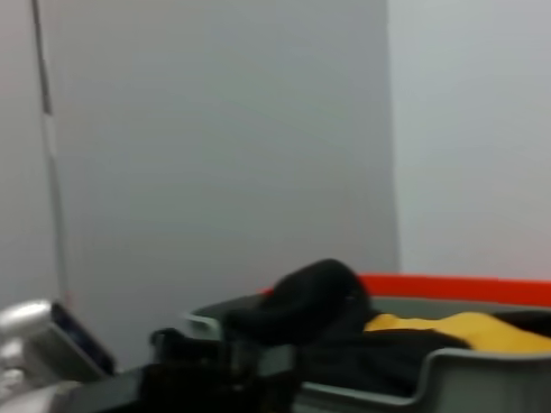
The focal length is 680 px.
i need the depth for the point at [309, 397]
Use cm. about 46.1 centimetres
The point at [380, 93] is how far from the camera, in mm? about 817 millimetres
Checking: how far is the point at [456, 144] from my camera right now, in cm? about 73.9 centimetres
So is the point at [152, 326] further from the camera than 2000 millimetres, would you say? no
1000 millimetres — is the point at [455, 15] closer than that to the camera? yes
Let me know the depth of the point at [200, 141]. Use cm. about 73.4 centimetres
